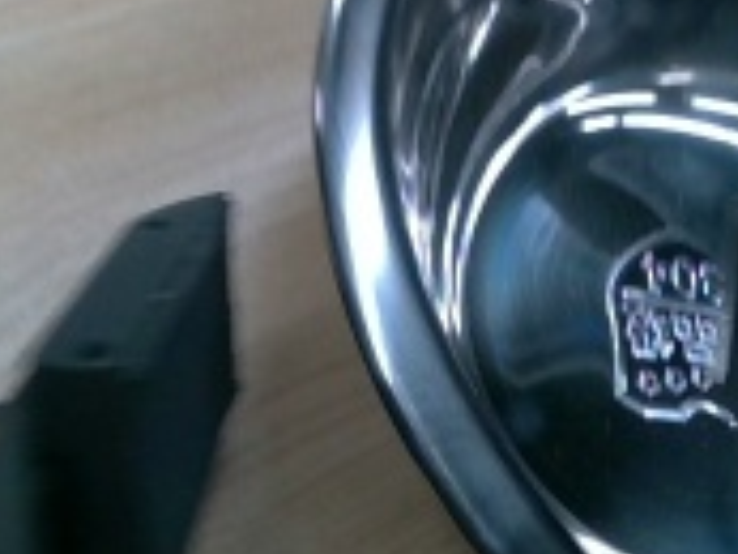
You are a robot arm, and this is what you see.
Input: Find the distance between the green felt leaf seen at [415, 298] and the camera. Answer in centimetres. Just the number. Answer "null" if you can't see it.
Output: null
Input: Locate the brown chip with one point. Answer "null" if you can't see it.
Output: null
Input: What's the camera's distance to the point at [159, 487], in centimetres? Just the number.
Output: 7.3
